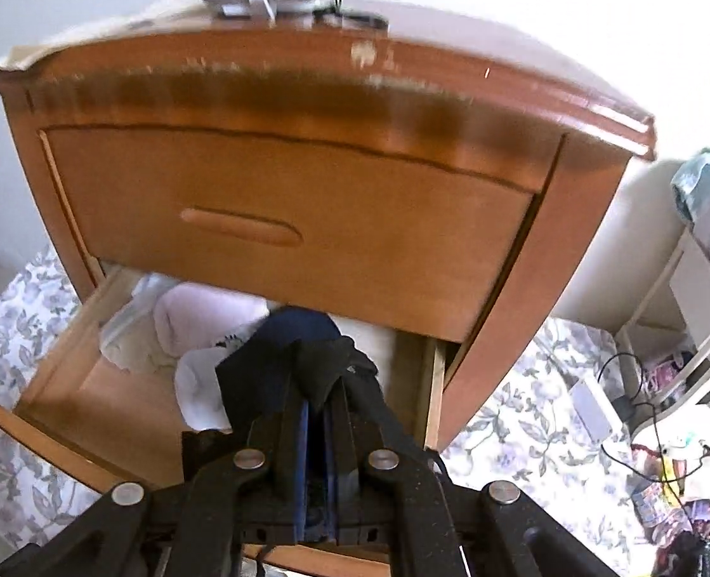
the spot at [148, 352] depth value (millimetres) = 364
more distant of the spot at [203, 60] / the spot at [537, 339] = spot at [537, 339]
z offset the spot at [74, 243] from the spot at [164, 90] (millimetres) = 118
sensor-to-spot at [493, 257] distance (millimetres) = 251
the spot at [261, 30] range from camera (millimetres) = 152
the spot at [203, 60] to the spot at [74, 243] straight line (millimetres) = 271
